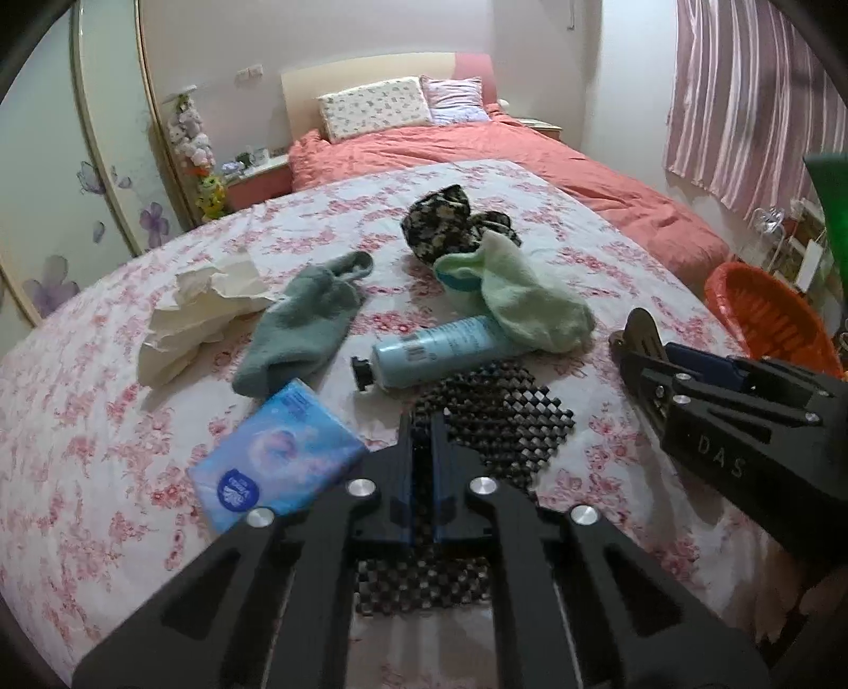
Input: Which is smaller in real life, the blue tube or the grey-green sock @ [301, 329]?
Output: The blue tube
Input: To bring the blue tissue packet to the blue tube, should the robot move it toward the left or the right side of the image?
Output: Right
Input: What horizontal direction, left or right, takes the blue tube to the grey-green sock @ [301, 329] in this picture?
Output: Left
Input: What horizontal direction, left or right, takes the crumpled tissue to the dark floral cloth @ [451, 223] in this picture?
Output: Right
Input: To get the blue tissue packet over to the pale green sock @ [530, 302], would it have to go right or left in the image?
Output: Right
